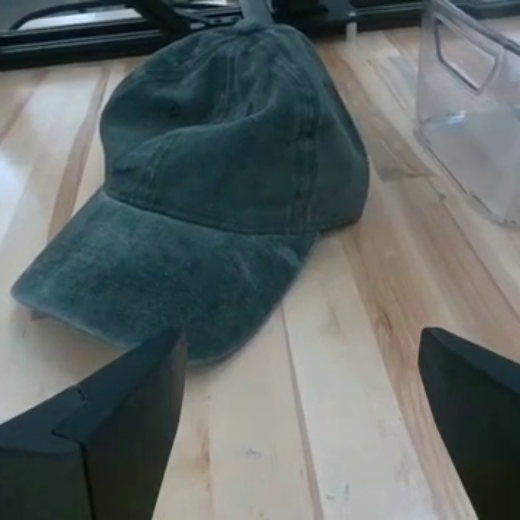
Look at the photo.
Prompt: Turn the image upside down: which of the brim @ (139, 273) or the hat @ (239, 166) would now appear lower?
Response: the hat

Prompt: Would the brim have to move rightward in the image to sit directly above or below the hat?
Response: yes

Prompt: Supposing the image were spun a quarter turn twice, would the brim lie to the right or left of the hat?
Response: right

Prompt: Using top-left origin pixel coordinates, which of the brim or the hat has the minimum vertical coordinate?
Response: the hat

